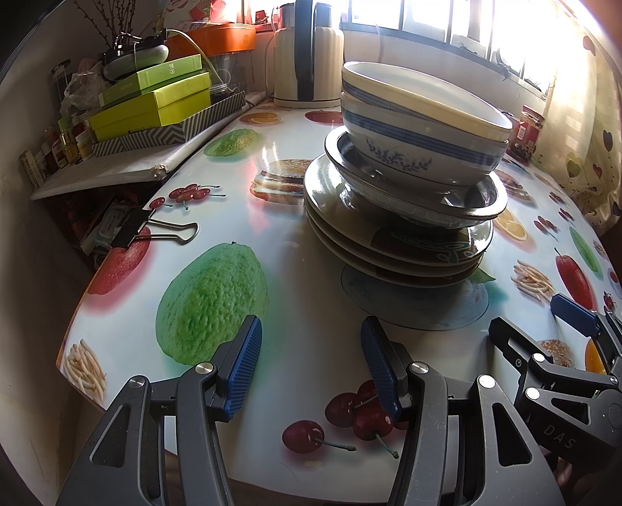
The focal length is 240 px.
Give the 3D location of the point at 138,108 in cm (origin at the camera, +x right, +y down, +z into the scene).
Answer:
(-28.7, -25.7, 26.1)

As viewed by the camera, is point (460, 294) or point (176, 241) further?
point (176, 241)

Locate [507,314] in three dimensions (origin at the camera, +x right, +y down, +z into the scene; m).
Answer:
(0.145, 0.039, 0.126)

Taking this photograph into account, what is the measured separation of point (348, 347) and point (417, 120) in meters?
0.116

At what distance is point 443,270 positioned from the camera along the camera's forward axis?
11.9cm

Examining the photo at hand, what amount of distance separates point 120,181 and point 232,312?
0.328 m

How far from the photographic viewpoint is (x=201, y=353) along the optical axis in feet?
0.381

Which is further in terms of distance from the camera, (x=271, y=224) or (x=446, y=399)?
(x=271, y=224)

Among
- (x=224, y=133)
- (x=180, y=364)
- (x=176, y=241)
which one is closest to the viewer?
(x=180, y=364)

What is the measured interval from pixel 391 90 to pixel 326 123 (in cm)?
28.8

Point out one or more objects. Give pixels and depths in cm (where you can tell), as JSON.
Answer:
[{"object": "blue-banded bowl", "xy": [420, 152], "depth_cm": 9.4}, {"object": "white bowl", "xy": [427, 97]}, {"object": "binder clip", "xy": [155, 230], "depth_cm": 17.9}, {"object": "cream kettle", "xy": [311, 58], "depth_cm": 31.3}, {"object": "metal bowl", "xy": [466, 202]}, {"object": "worktop", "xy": [295, 129], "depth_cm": 31.1}]

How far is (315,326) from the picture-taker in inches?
5.06

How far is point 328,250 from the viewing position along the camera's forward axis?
6.41 inches

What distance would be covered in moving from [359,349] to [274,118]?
1.232 feet

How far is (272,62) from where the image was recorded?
48.3cm

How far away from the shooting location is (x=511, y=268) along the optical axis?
0.499ft

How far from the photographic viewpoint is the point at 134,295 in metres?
0.136

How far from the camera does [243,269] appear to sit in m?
0.153
